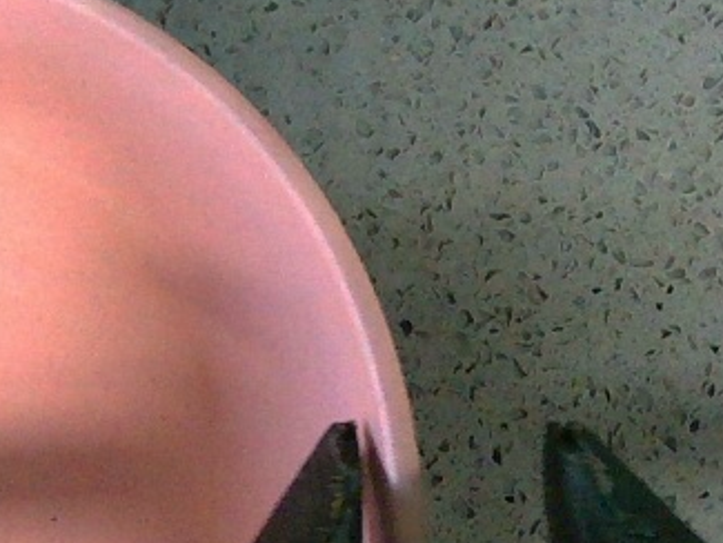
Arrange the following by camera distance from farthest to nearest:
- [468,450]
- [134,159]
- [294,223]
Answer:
[468,450] → [134,159] → [294,223]

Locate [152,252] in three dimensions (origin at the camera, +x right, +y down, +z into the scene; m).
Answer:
(-0.031, -0.003, 0.130)

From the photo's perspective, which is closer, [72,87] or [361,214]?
[72,87]

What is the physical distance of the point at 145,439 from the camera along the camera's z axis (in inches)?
5.31

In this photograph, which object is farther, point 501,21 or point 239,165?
point 501,21

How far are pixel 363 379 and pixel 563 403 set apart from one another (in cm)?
7.0

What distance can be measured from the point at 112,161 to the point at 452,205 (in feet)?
0.213

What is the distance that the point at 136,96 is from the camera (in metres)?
0.103

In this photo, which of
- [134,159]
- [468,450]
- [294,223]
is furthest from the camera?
[468,450]

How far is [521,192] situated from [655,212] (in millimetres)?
24

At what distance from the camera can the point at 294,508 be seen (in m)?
0.083

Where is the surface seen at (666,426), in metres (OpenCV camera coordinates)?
(0.052, 0.026, 0.152)

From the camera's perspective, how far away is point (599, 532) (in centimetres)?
8.0

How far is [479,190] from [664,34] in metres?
0.048

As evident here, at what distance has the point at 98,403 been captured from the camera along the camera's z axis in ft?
0.446

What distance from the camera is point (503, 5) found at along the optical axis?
170 millimetres

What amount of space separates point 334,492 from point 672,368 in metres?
0.089

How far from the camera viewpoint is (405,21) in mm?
170

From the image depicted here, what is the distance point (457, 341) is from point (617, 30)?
68 mm

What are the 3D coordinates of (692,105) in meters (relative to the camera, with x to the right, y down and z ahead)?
(0.062, -0.031, 0.165)

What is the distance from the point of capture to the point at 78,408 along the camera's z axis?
5.36 inches

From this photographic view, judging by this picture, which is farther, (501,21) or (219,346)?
(501,21)

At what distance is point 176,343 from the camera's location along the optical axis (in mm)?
133
